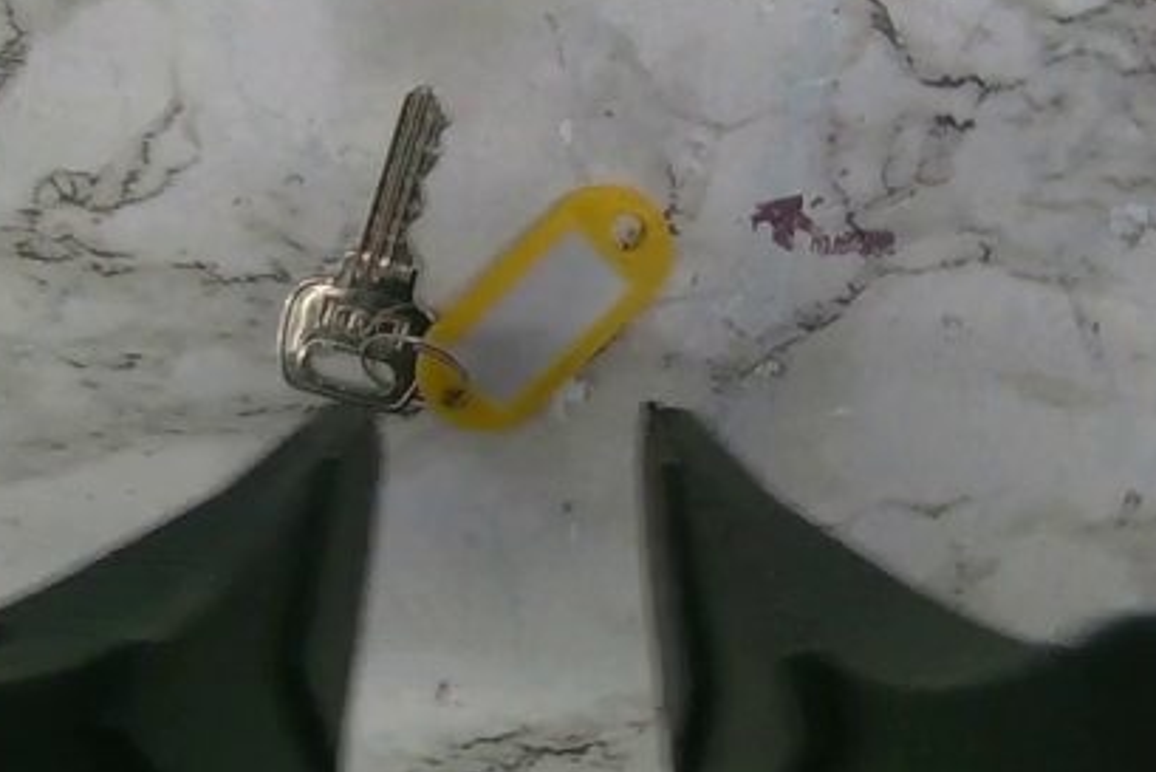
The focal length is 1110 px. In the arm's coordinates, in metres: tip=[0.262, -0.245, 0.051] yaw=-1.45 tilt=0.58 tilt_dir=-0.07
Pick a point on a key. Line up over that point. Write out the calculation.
Key: pixel (351, 332)
Where the gripper would land: (489, 338)
Error right in the picture ≈ -0.023 m
Error up in the picture ≈ 0.002 m
Picture right, in the arm's axes = (cos(yaw), sin(yaw)) = (cos(-1.45), sin(-1.45)) = (0.121, -0.993)
Picture up, in the arm's axes = (-sin(yaw), cos(yaw)) = (0.993, 0.121)
Move = error right * picture right + error up * picture up = -0.023 * (0.121, -0.993) + 0.002 * (0.993, 0.121) = (-0.001, 0.023) m
New position = tip + move = (0.262, -0.245) + (-0.001, 0.023) = (0.261, -0.222) m
Length of the move = sqrt((-0.001)^2 + 0.023^2) = 0.023 m
Lined up to begin with (within 0.02 m)? 0.023 >= 0.02, so no
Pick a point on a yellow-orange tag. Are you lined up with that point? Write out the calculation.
Yellow-orange tag: pixel (594, 261)
Where the gripper would land: (489, 338)
Error right in the picture ≈ 0.018 m
Error up in the picture ≈ 0.013 m
Picture right, in the arm's axes = (cos(yaw), sin(yaw)) = (cos(-1.45), sin(-1.45)) = (0.121, -0.993)
Picture up, in the arm's axes = (-sin(yaw), cos(yaw)) = (0.993, 0.121)
Move = error right * picture right + error up * picture up = 0.018 * (0.121, -0.993) + 0.013 * (0.993, 0.121) = (0.015, -0.016) m
New position = tip + move = (0.262, -0.245) + (0.015, -0.016) = (0.277, -0.261) m
Length of the move = sqrt(0.015^2 + (-0.016)^2) = 0.022 m
Lined up (within 0.02 m)? 0.022 >= 0.02, so no
